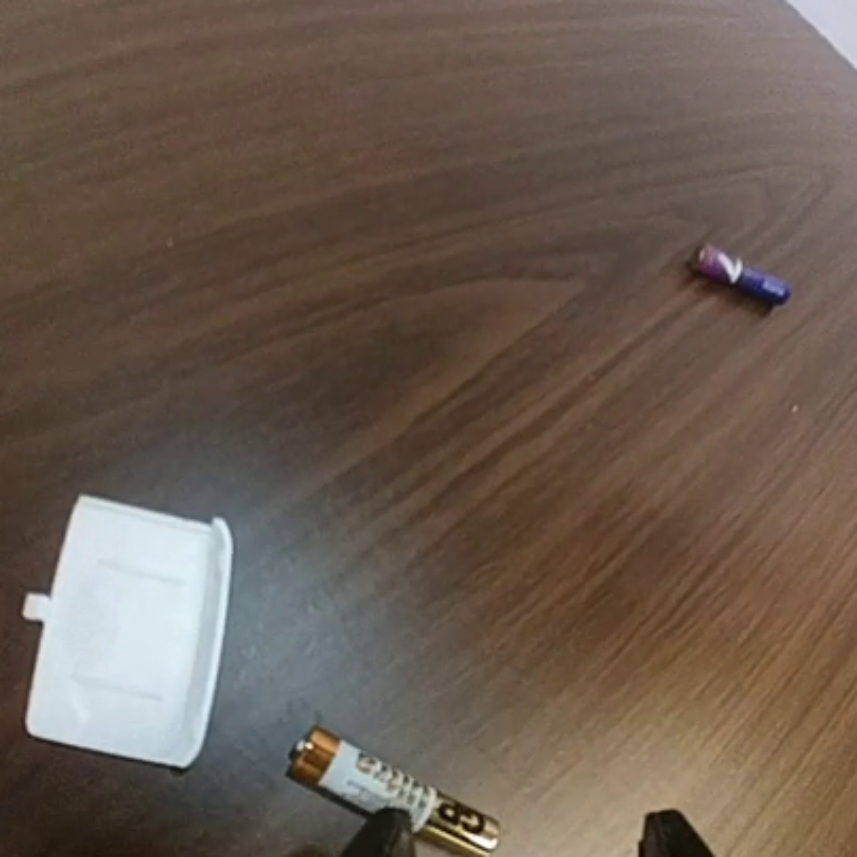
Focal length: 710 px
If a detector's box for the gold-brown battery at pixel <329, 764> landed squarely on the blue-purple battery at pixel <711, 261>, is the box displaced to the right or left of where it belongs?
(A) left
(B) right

B

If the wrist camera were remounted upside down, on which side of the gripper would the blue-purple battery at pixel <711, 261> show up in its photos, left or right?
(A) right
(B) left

B

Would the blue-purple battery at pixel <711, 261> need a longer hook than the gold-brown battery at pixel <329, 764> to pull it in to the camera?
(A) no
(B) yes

B

